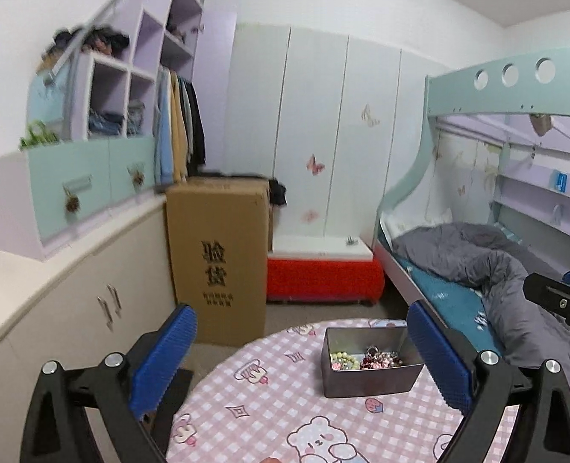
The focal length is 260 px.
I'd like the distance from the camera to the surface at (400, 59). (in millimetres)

1449 millimetres

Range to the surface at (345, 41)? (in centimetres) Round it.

142 centimetres

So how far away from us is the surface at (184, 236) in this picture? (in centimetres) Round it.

110 centimetres

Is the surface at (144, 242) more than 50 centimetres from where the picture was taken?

Yep

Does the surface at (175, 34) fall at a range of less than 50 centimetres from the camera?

Nope

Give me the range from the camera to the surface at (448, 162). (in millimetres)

1697 millimetres

